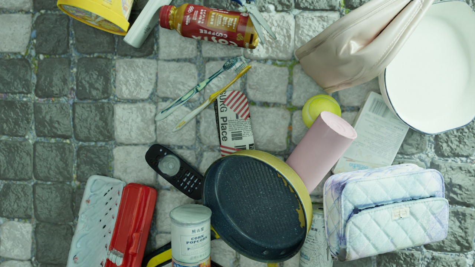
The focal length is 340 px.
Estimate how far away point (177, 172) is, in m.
0.626
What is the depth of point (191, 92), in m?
0.618
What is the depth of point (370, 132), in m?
0.581
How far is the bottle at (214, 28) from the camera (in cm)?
59.5
